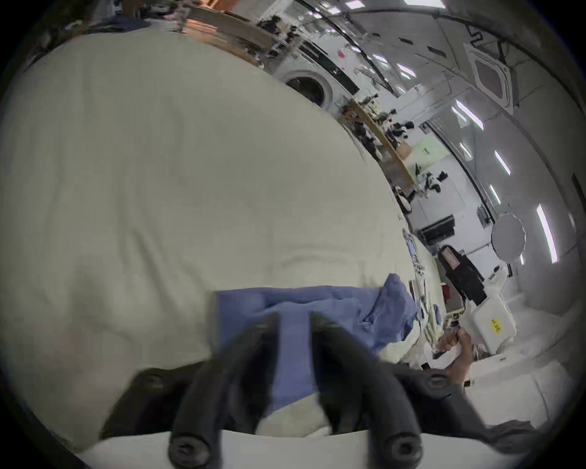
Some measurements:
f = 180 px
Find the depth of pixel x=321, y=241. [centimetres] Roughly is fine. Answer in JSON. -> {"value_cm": 29}
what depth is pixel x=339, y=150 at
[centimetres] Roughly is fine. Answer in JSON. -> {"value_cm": 60}
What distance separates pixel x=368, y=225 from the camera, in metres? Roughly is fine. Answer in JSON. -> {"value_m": 0.47}
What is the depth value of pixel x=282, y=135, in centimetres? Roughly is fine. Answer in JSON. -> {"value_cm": 36}
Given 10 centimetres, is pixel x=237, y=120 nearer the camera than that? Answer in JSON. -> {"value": false}
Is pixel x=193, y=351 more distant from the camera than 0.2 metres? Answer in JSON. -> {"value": false}
